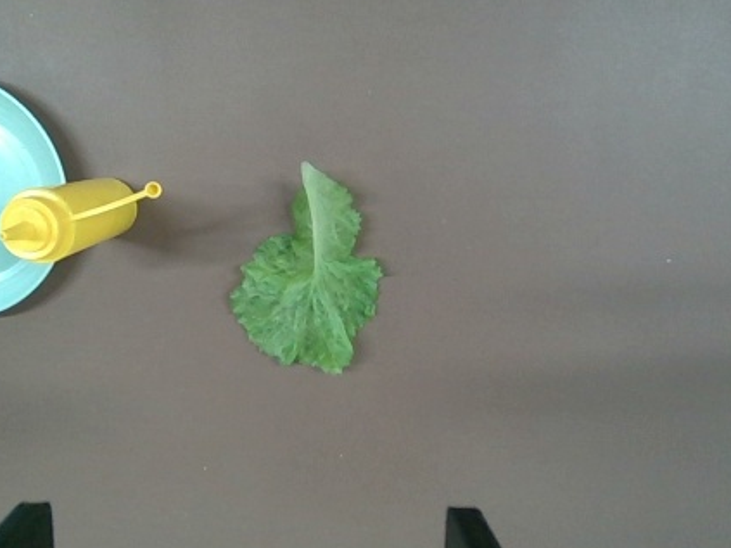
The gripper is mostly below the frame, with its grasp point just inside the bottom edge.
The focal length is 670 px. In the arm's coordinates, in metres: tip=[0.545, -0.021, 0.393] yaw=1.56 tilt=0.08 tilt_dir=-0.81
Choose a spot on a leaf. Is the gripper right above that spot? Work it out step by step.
Leaf: pixel (305, 298)
Spot straight below the gripper: (308, 272)
Gap right in the image ≈ -0.003 m
Gap up in the image ≈ -0.021 m
Image right, in the arm's axes = (cos(yaw), sin(yaw)) = (cos(1.56), sin(1.56)) = (0.011, 1.000)
Image up, in the arm's axes = (-sin(yaw), cos(yaw)) = (-1.000, 0.011)
Move = gap right × image right + gap up × image up = -0.003 × (0.011, 1.000) + (-0.021) × (-1.000, 0.011) = (0.021, -0.003) m
Target = tip + move = (0.545, -0.021) + (0.021, -0.003) = (0.566, -0.024) m
Length of the move = √(0.021² + (-0.003)²) = 0.021 m
Lined up (within 0.02 m)? 0.021 ≥ 0.02, so no
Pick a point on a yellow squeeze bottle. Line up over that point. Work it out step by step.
Yellow squeeze bottle: pixel (47, 223)
Spot straight below the gripper: (308, 272)
Gap right in the image ≈ -0.152 m
Gap up in the image ≈ 0.054 m
Image right, in the arm's axes = (cos(yaw), sin(yaw)) = (cos(1.56), sin(1.56)) = (0.011, 1.000)
Image up, in the arm's axes = (-sin(yaw), cos(yaw)) = (-1.000, 0.011)
Move = gap right × image right + gap up × image up = -0.152 × (0.011, 1.000) + 0.054 × (-1.000, 0.011) = (-0.056, -0.151) m
Target = tip + move = (0.545, -0.021) + (-0.056, -0.151) = (0.489, -0.172) m
Length of the move = √((-0.056)² + (-0.151)²) = 0.161 m
Lined up before moving (within 0.02 m)? 0.161 ≥ 0.02, so no
